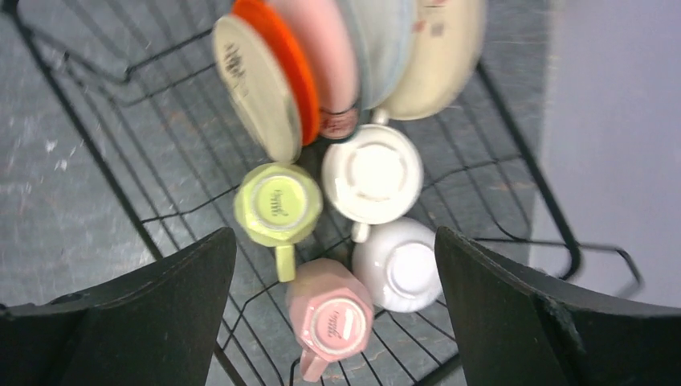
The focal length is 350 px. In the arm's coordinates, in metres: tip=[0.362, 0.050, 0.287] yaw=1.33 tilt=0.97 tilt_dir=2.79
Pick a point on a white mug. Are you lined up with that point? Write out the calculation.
White mug: at (393, 257)
Spot straight below the gripper: (307, 226)
Offset right in the picture ~ 0.094 m
Offset up in the picture ~ -0.034 m
Picture right, in the arm's axes = (cos(yaw), sin(yaw)) = (cos(1.33), sin(1.33)) = (0.238, 0.971)
Picture up, in the arm's axes = (-sin(yaw), cos(yaw)) = (-0.971, 0.238)
Move = offset right * picture right + offset up * picture up = 0.094 * (0.238, 0.971) + (-0.034) * (-0.971, 0.238) = (0.055, 0.083) m
New position = tip + move = (0.362, 0.050) + (0.055, 0.083) = (0.417, 0.133) m
Length of the move = sqrt(0.055**2 + 0.083**2) = 0.100 m
Lined up (within 0.02 m)? 0.100 >= 0.02, so no
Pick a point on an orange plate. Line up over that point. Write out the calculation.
Orange plate: at (275, 30)
Spot straight below the gripper: (307, 226)
Offset right in the picture ~ -0.030 m
Offset up in the picture ~ 0.163 m
Picture right, in the arm's axes = (cos(yaw), sin(yaw)) = (cos(1.33), sin(1.33)) = (0.238, 0.971)
Picture up, in the arm's axes = (-sin(yaw), cos(yaw)) = (-0.971, 0.238)
Move = offset right * picture right + offset up * picture up = -0.030 * (0.238, 0.971) + 0.163 * (-0.971, 0.238) = (-0.165, 0.010) m
New position = tip + move = (0.362, 0.050) + (-0.165, 0.010) = (0.197, 0.060) m
Length of the move = sqrt((-0.165)**2 + 0.010**2) = 0.165 m
Lined up to begin with (within 0.02 m)? 0.165 >= 0.02, so no
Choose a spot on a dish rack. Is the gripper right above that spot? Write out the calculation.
Dish rack: at (138, 88)
Spot straight below the gripper: (307, 226)
Offset right in the picture ~ -0.187 m
Offset up in the picture ~ 0.155 m
Picture right, in the arm's axes = (cos(yaw), sin(yaw)) = (cos(1.33), sin(1.33)) = (0.238, 0.971)
Picture up, in the arm's axes = (-sin(yaw), cos(yaw)) = (-0.971, 0.238)
Move = offset right * picture right + offset up * picture up = -0.187 * (0.238, 0.971) + 0.155 * (-0.971, 0.238) = (-0.195, -0.145) m
New position = tip + move = (0.362, 0.050) + (-0.195, -0.145) = (0.167, -0.095) m
Length of the move = sqrt((-0.195)**2 + (-0.145)**2) = 0.243 m
Lined up (within 0.02 m)? 0.243 >= 0.02, so no
